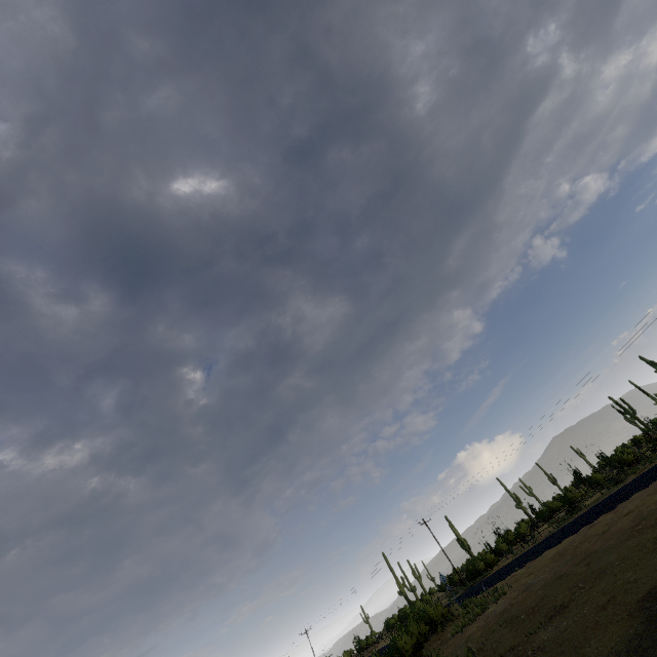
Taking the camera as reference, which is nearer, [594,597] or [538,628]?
[594,597]

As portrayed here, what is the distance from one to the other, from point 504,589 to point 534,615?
973cm

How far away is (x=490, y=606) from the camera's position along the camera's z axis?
20.1 m

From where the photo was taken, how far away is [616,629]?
8211mm

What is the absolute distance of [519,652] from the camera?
11242mm

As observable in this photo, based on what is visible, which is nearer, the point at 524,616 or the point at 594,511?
the point at 524,616

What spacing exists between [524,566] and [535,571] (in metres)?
4.41

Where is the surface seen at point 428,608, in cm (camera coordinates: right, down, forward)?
(715, 1997, 2345)

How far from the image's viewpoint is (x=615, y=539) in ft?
48.8

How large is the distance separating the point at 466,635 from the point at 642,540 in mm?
11235

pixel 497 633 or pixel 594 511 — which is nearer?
pixel 497 633

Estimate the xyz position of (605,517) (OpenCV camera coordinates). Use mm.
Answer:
(16725, 11450, 19859)

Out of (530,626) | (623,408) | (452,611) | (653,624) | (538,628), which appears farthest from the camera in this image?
(623,408)

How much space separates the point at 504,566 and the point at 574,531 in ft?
45.3

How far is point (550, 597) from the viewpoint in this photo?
1395 centimetres

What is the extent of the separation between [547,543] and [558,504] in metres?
24.0

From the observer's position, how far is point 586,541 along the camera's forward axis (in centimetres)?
1803

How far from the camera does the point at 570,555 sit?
58.7 ft

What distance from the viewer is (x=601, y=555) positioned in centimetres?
1438

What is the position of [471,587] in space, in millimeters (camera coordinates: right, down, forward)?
(15380, 27839, 35281)

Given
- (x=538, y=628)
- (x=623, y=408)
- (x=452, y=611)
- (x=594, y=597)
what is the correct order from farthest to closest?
1. (x=623, y=408)
2. (x=452, y=611)
3. (x=538, y=628)
4. (x=594, y=597)

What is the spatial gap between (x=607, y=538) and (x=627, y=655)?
12.0m

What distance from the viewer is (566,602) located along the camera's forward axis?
12367 mm
